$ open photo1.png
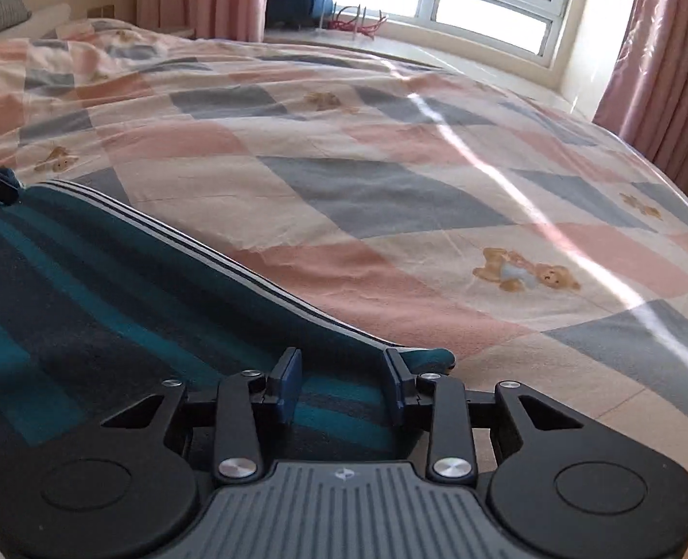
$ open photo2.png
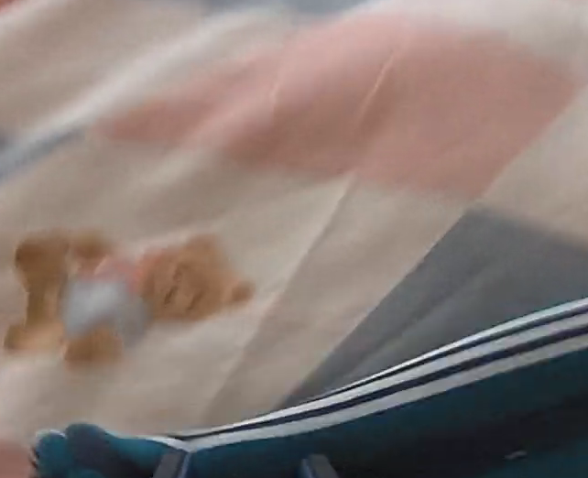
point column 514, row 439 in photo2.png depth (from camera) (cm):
16.2
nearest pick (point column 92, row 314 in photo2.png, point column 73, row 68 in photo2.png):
point column 92, row 314 in photo2.png
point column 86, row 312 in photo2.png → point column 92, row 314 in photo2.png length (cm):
0.2
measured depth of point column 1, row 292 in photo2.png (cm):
19.5
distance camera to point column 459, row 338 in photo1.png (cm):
17.6
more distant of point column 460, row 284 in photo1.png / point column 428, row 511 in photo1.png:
point column 460, row 284 in photo1.png
